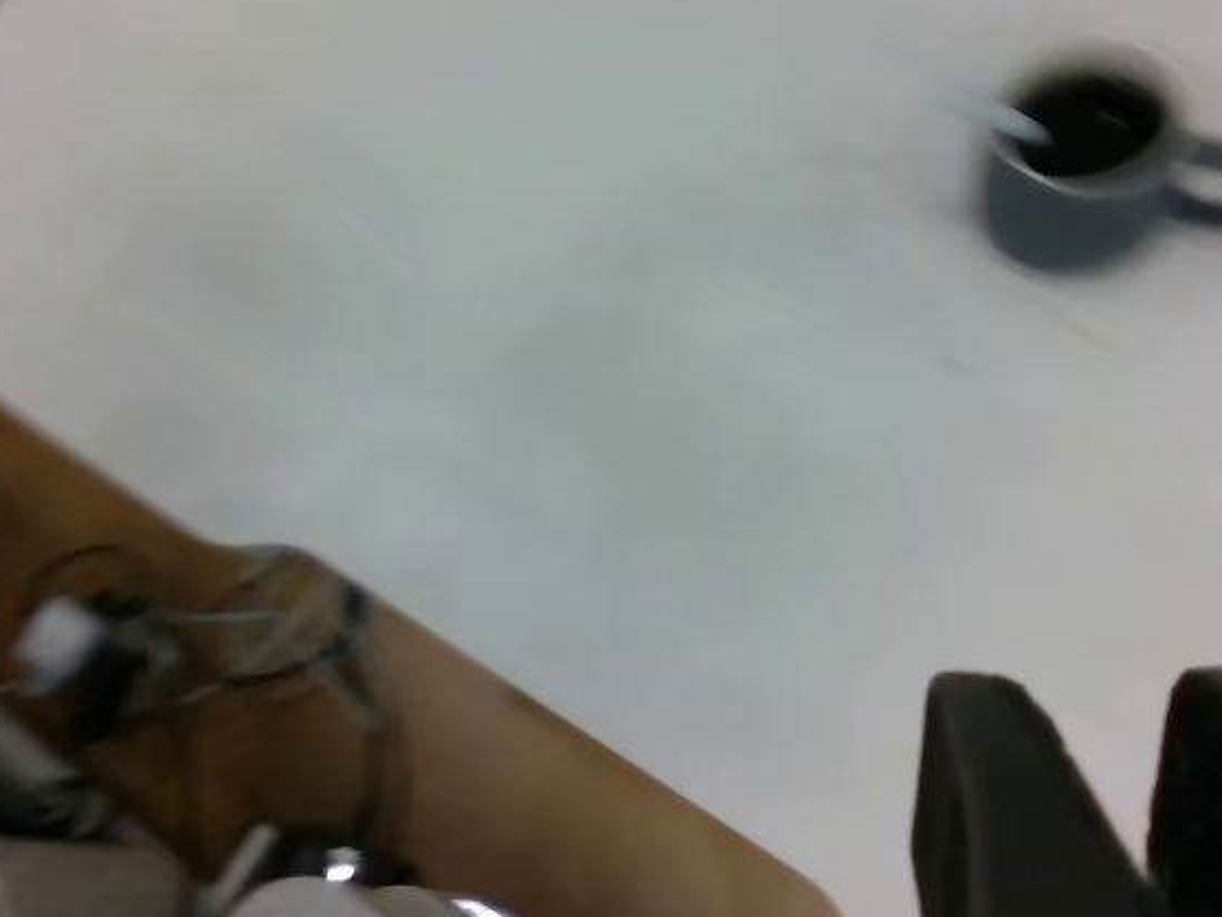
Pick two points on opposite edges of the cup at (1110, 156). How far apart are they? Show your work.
Real span ≈ 9.2 cm
Edge pixels: (1079, 53), (1137, 245)
Span in the image = sqrt((1137 - 1079)^2 + (245 - 53)^2) = 201 px
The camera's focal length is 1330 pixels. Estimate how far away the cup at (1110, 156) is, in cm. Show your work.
Distance = focal length * real span / span in the image = 1330 * 9.2 / 201 = 60.9 cm
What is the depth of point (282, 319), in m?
0.760
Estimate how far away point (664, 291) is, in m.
0.701
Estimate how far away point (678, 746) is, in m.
0.614
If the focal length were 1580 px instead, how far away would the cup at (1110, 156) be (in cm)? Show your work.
Distance = focal length * real span / span in the image = 1580 * 9.2 / 201 = 72.3 cm
